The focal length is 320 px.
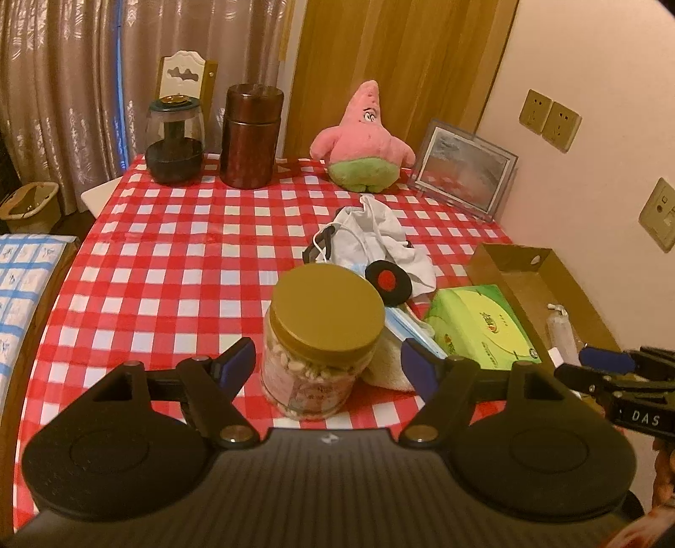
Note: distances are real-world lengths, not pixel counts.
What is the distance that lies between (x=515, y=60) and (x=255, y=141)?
0.67 metres

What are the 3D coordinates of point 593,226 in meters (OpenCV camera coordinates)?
(0.488, -0.075, 0.428)

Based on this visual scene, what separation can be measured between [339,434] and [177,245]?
1.495 ft

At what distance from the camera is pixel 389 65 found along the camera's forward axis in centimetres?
59.9

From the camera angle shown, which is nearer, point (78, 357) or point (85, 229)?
point (78, 357)

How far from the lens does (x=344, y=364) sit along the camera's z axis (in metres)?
0.24

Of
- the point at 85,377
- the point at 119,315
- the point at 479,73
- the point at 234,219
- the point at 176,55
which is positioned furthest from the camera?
the point at 176,55

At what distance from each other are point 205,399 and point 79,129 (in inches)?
73.62

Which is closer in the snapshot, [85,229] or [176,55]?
[176,55]

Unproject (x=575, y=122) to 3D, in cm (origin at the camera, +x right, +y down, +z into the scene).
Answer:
(48.5, -28.6, 43.0)

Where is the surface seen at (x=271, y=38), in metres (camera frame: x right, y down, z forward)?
(-0.272, -1.052, 1.153)

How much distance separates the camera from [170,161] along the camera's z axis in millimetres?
515

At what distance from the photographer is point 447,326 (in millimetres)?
346

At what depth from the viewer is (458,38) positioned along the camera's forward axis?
55.6cm

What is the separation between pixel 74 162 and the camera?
1.27 metres

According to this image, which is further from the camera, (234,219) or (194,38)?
(194,38)

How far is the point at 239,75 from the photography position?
1.22m

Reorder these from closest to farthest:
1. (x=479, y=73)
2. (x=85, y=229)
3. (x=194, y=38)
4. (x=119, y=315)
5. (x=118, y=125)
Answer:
(x=119, y=315) < (x=479, y=73) < (x=194, y=38) < (x=118, y=125) < (x=85, y=229)

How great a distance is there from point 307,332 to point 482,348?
19.7 cm

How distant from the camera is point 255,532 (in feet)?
0.11

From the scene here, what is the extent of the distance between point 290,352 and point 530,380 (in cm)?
18.4

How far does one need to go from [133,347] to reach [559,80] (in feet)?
2.89

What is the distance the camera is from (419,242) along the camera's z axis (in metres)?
0.56
